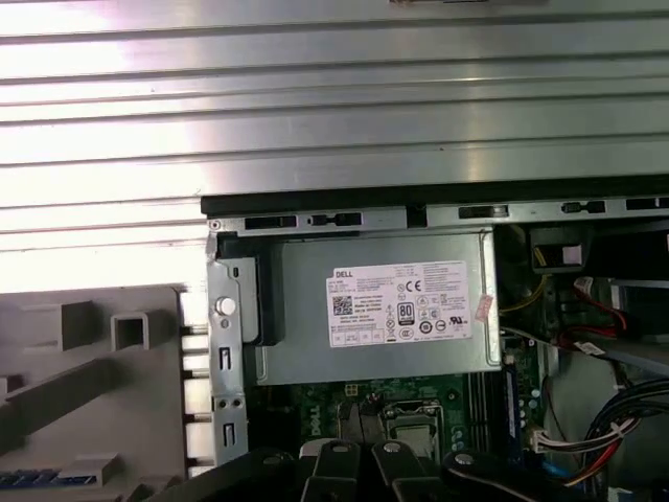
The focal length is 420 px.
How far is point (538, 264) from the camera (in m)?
0.23
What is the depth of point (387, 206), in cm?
21.6
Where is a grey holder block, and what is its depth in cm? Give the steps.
Location: (147, 329)
Edge pixels: (111, 332), (170, 328)
Span in the image = √((170 − 111)² + (332 − 328)²) = 59 px
True span ≈ 5.0 cm
Distance = focal length × true span / span in the image = 420 × 5.0 / 59 = 35.6 cm
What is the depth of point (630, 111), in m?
0.39
